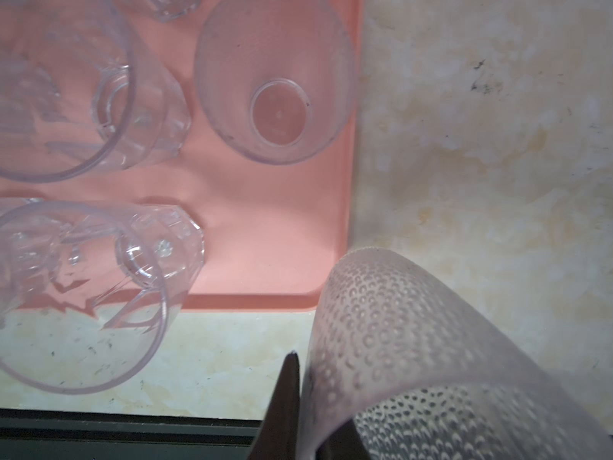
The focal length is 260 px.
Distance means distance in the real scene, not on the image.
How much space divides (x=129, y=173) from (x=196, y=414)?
0.655 ft

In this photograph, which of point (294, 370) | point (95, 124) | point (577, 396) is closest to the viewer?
point (294, 370)

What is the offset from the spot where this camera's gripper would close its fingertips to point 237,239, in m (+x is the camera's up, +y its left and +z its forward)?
(0.040, 0.054, 0.109)

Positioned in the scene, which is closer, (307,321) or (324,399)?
(324,399)

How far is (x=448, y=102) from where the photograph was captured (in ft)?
0.660

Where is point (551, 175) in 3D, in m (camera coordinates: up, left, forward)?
(0.044, -0.211, 0.219)

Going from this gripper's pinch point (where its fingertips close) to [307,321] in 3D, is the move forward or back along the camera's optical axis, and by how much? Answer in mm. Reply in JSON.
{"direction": "forward", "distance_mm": 129}

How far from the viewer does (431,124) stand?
0.203 meters

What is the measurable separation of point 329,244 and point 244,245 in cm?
6.8

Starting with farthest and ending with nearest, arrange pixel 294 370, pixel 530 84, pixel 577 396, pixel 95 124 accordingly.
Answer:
pixel 577 396
pixel 530 84
pixel 95 124
pixel 294 370

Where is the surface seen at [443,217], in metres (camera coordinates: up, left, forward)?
(0.011, -0.116, 0.218)

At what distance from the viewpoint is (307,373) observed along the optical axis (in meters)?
0.080

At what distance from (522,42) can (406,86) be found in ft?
0.329

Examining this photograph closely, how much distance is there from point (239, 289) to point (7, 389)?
0.666 feet

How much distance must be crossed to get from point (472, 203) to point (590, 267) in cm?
13.5

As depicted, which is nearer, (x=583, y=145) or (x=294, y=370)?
(x=294, y=370)

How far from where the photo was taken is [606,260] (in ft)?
0.782

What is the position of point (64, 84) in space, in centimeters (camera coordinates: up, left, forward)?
(9.5, 16.9, 17.6)

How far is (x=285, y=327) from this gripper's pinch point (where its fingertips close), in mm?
133

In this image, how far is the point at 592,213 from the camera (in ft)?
0.750

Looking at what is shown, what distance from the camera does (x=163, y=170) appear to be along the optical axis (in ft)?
0.629

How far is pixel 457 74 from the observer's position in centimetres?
19.8

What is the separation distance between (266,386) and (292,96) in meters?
0.229

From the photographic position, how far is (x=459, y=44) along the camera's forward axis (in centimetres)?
19.4

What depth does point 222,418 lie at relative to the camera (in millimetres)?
237

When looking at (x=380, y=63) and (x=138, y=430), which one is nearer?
(x=380, y=63)

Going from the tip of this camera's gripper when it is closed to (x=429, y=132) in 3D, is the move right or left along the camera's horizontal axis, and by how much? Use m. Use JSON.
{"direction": "right", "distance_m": 0.100}
